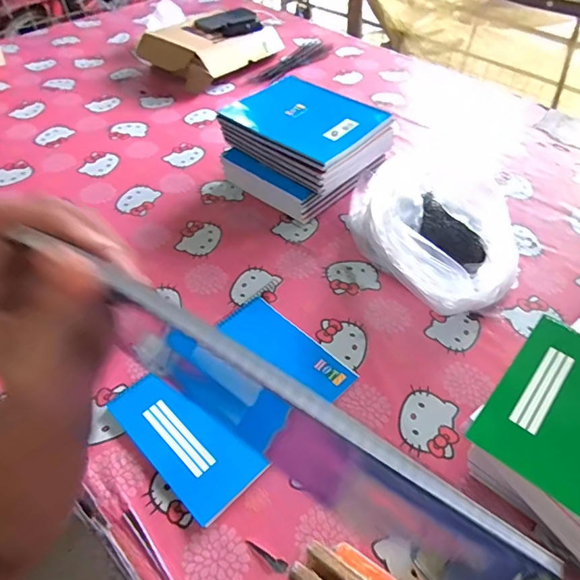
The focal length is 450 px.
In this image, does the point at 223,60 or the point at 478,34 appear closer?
the point at 223,60

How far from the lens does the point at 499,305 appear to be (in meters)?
0.663

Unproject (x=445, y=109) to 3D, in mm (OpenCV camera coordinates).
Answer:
(393, -454, 1114)

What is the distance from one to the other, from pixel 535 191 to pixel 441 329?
419 millimetres

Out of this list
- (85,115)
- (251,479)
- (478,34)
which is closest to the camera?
(251,479)

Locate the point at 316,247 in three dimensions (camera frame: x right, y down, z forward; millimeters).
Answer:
(46, -72, 768)

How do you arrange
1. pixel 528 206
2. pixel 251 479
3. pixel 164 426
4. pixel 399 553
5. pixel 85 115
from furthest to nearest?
pixel 85 115, pixel 528 206, pixel 164 426, pixel 251 479, pixel 399 553

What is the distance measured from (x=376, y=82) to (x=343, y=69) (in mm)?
108

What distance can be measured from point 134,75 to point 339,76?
53.9cm

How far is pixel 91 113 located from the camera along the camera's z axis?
1.099 m

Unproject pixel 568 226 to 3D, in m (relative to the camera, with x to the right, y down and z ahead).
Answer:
(0.502, -0.114, 0.783)

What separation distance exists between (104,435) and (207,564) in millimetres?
200

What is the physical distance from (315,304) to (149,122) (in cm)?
65.5

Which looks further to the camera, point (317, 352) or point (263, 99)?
point (263, 99)

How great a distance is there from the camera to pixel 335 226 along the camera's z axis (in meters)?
0.800

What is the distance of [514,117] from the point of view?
3.473 feet

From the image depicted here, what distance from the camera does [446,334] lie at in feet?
2.086

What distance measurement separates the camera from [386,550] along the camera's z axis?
1.498ft

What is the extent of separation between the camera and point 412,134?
97.9cm

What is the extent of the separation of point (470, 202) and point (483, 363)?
0.864ft

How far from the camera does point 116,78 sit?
123.6cm

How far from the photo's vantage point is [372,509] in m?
0.477
